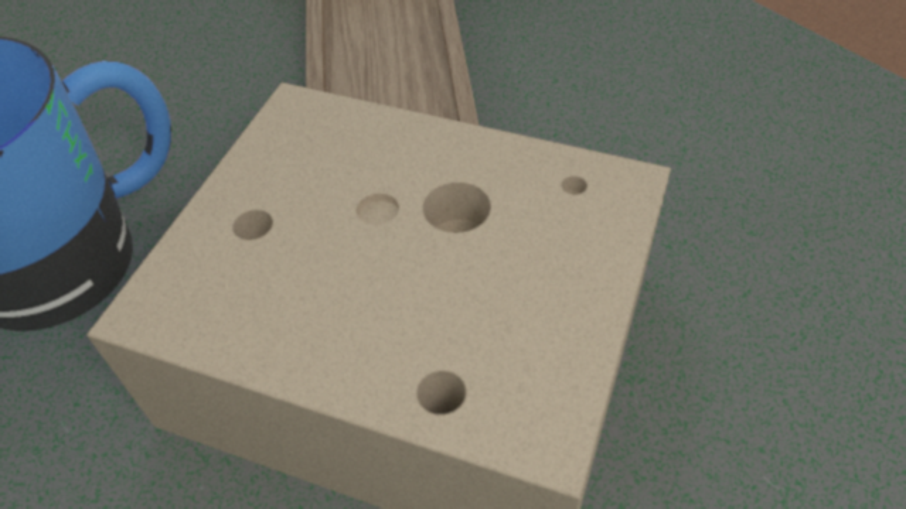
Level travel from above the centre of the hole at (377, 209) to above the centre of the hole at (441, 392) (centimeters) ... 7.5 cm
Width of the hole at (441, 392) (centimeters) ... 1.4 cm
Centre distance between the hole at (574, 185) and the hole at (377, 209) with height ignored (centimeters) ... 6.9 cm
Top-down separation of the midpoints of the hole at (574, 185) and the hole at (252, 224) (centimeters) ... 11.2 cm
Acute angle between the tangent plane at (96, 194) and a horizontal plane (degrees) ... 87 degrees
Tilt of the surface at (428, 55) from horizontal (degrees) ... 0 degrees
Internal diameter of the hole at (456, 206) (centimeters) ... 2.4 cm
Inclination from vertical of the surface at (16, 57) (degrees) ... 1 degree
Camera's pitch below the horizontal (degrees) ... 51 degrees
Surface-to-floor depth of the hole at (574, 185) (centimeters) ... 0.7 cm
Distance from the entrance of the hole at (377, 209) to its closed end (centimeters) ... 0.4 cm
